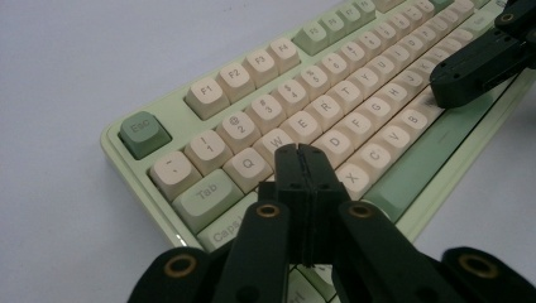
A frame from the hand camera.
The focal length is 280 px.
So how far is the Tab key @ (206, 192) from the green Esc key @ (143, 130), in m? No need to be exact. That's roughly 0.04 meters.
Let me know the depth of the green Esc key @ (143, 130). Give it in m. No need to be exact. Looks like 0.13 meters.
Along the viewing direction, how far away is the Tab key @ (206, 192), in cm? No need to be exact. I'd estimate 12 centimeters.
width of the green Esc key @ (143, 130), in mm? Maybe 19 millimeters.
